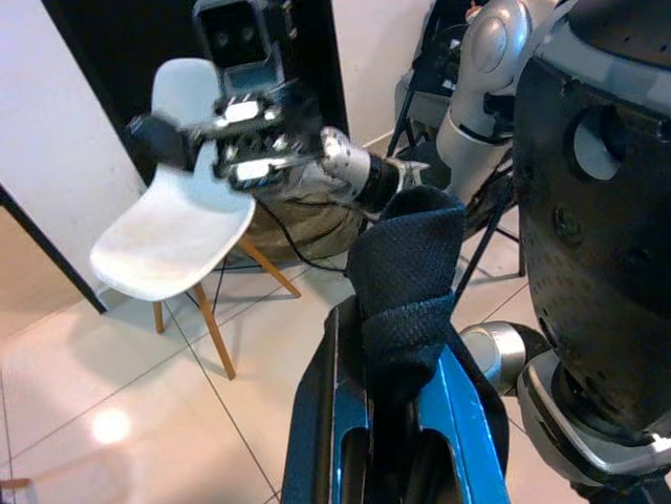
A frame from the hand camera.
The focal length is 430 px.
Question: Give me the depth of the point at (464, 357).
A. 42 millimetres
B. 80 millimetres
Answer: B.

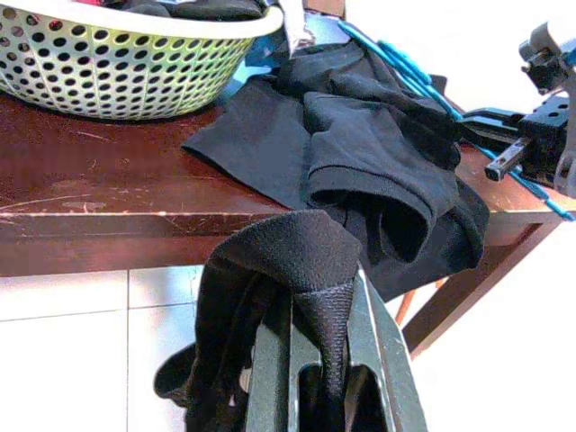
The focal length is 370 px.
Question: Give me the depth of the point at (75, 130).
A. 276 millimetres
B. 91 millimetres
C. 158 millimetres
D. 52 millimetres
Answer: A.

